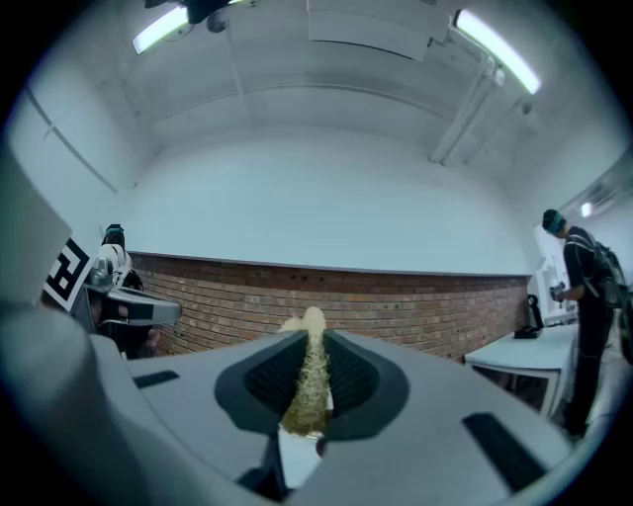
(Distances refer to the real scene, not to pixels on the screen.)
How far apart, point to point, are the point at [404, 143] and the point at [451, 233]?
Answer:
124.4 centimetres
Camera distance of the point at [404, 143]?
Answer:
141.7 centimetres
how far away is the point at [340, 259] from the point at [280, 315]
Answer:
52.1 centimetres
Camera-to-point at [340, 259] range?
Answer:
89.5 centimetres
